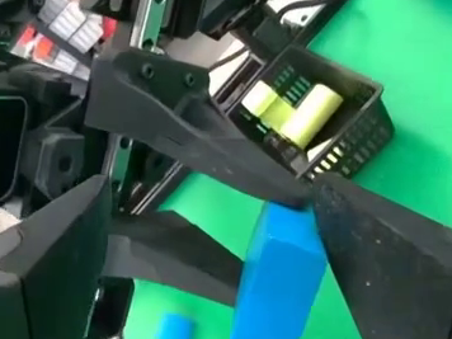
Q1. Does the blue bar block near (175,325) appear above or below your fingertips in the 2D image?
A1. Below.

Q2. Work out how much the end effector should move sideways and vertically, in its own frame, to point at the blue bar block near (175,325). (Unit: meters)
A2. Left: 0.007 m; down: 0.253 m.

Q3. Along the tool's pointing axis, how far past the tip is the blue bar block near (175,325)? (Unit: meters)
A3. About 0.189 m.

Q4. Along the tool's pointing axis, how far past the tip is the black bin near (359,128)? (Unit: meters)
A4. About 0.185 m.

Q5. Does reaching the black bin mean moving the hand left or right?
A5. Right.

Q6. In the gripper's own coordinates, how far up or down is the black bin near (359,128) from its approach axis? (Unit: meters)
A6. Down: 0.057 m.

